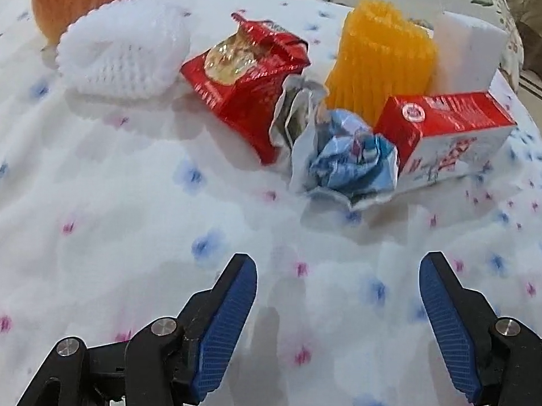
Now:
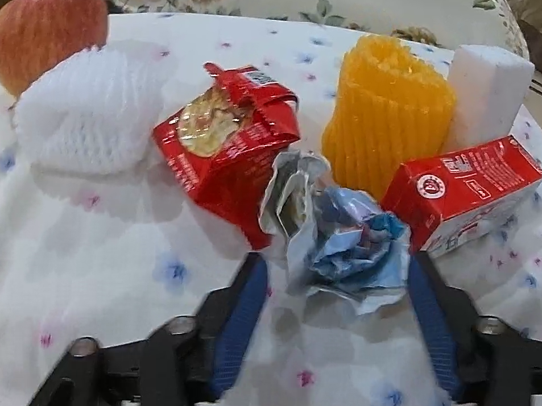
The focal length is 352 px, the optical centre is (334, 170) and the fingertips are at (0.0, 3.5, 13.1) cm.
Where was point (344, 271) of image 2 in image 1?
[339, 174]
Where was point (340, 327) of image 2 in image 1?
[334, 232]
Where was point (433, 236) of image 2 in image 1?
[414, 154]
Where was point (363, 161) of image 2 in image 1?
[358, 97]
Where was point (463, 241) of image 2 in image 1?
[443, 177]
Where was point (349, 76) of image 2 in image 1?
[351, 27]
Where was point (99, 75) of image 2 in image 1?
[140, 15]
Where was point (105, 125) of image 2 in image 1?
[143, 56]
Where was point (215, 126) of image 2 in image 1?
[237, 62]
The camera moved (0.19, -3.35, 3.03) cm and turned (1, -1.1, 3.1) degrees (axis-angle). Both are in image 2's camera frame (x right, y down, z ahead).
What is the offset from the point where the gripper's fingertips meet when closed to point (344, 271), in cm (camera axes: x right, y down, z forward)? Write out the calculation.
Match in image 1: (339, 174)
Lens distortion: small
Corrected for the turn = (339, 174) rotated by (-1, 1.1, -3.1) degrees = (346, 180)
Parallax in y = 180 − 271 = -91 px
Pixels from centre = 180 − 170 = 10 px
Depth = (focal length × move down − pixels from centre × move ahead) ÷ parallax = (352 × (-3.35) − 10 × 3.03) ÷ (-91) = (-1179.2 − 30.3) ÷ (-91) = -1209.5 ÷ (-91) = 13.3 cm
Right of the camera ≈ 0.4 cm
Down from the camera ≈ 4.0 cm
From the fingertips = (right, down, depth) − fingertips = (0.4, 4.0, 13.3) − (0.0, 3.5, 13.1) = (0.4, 0.5, 0.2) cm
Would closing now pinch that exact spot? yes
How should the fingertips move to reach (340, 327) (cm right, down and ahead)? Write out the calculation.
Match in image 1: (334, 232)
Lens distortion: too large to triangulate
Depth by eye ≈ 13.4 cm
Right of the camera ≈ 0.2 cm
Down from the camera ≈ 6.5 cm
From the fingertips = (right, down, depth) − fingertips = (0.2, 6.5, 13.4) − (0.0, 3.5, 13.1) = (0.2, 3.0, 0.3) cm
Would closing now pinch that exact spot? no
